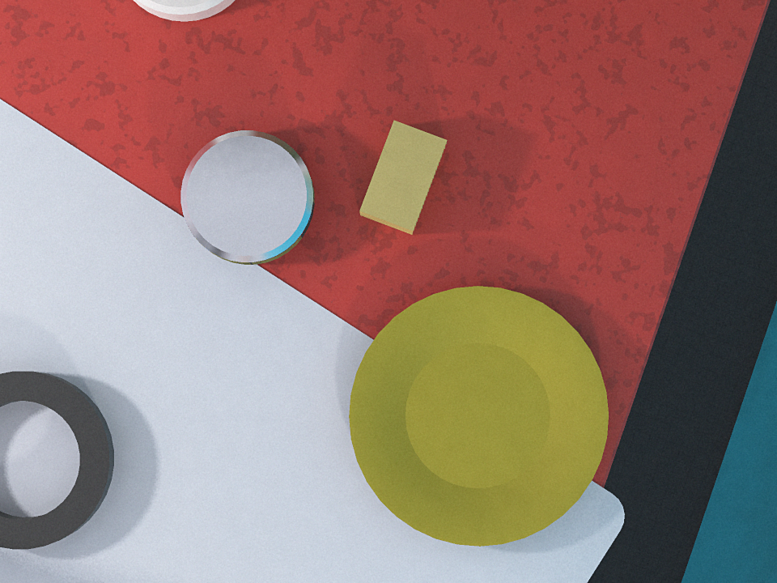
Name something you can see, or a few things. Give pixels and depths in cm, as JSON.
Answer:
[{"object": "can", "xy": [248, 197], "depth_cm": 139.2}, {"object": "plate", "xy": [478, 416], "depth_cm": 141.7}]

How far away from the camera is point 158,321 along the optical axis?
56.05 inches

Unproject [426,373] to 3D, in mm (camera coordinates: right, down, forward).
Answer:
(24, 53, 1418)

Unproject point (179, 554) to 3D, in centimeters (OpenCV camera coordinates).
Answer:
(-13.6, 17.1, 141.7)

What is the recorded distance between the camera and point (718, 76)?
4.699 ft

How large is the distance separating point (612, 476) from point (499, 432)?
0.87 meters

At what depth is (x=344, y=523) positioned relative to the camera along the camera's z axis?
1.42 metres

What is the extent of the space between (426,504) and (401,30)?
31.1 centimetres

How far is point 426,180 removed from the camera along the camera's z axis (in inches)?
54.85

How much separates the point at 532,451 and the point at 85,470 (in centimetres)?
28.9

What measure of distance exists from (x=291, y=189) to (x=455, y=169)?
113mm

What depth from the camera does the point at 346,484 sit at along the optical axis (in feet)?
4.66

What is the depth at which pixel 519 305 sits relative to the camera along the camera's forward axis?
1408 millimetres

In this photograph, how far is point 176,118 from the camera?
1.43 metres

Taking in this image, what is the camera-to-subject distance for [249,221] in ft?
4.57
